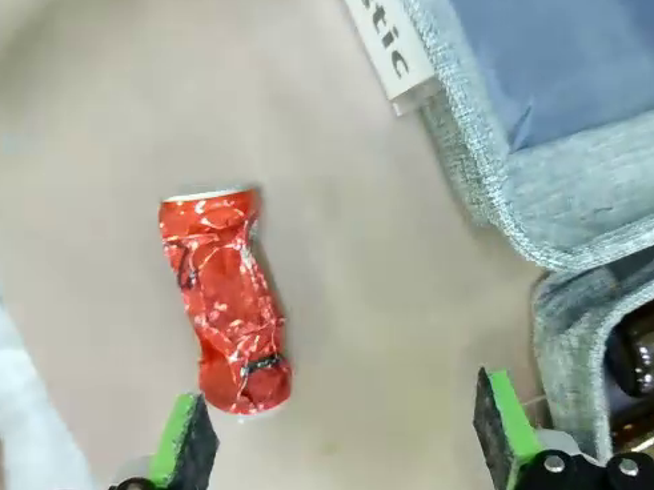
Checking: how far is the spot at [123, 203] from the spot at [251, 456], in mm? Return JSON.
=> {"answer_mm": 185}
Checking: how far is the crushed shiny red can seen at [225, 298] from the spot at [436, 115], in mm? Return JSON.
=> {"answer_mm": 137}
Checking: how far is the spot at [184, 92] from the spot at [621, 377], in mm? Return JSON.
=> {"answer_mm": 299}
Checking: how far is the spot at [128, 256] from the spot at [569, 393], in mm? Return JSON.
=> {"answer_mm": 267}
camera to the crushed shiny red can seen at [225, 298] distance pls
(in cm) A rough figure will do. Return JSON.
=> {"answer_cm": 24}
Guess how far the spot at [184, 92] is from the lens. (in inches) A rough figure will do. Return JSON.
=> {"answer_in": 10}
